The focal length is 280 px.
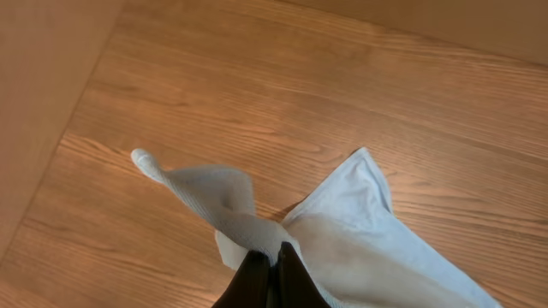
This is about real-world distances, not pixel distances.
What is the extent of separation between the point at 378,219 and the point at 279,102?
10.20 inches

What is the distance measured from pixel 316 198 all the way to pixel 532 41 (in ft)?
1.43

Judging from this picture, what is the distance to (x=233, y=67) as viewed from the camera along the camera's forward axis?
523mm

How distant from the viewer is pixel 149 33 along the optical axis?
0.55 meters

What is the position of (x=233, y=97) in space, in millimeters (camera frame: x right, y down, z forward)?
(-76, -104, 511)

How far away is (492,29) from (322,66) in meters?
0.28

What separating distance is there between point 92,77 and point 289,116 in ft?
1.31

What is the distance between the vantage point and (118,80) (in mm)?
538

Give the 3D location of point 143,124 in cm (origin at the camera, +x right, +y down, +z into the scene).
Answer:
(-24.5, -5.7, 51.6)

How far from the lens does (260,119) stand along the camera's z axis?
1.638 feet

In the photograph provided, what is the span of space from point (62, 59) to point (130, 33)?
0.427ft

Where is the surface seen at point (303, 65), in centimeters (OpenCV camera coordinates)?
(5.3, -16.5, 51.2)

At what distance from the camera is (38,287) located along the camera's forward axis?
477 millimetres

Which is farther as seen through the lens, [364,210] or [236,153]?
[236,153]

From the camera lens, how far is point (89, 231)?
48.7cm

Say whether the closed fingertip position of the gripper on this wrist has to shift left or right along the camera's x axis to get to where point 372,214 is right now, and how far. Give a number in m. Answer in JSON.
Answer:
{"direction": "right", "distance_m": 0.156}

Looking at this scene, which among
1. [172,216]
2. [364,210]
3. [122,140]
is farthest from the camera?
[122,140]

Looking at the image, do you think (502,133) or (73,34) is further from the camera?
(73,34)

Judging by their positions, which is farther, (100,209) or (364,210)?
(100,209)

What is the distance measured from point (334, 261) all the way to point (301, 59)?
35.2 cm

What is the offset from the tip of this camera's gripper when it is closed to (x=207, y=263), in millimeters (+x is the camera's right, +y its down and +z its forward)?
(-111, 148, 366)

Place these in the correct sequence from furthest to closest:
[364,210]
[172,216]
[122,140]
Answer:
[122,140], [172,216], [364,210]

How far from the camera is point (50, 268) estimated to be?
482 millimetres

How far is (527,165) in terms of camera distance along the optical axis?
17.60 inches

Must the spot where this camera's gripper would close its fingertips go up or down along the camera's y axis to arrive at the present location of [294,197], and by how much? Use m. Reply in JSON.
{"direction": "down", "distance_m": 0.038}

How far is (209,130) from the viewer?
0.50 metres

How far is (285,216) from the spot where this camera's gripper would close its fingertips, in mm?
377
